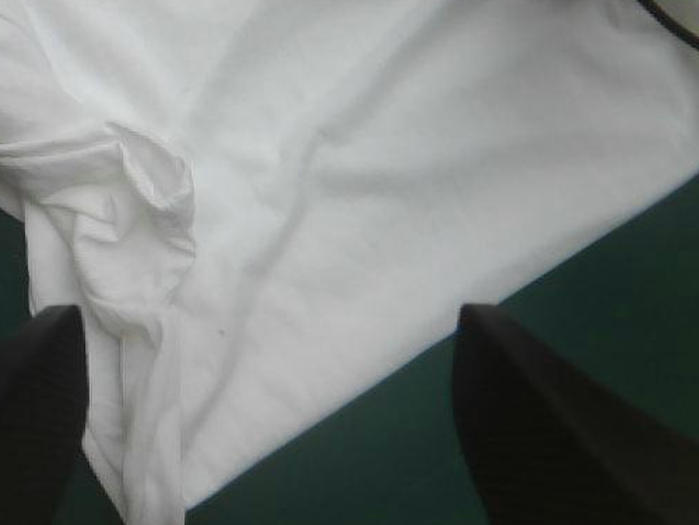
(1) Left or right: where is the crumpled sleeve located at (130,214) relative to the jaws?
Solution: left
(2) After going 40 centimeters forward, am I still short of the crumpled sleeve located at (130,214)? Reply YES or NO.
Solution: NO
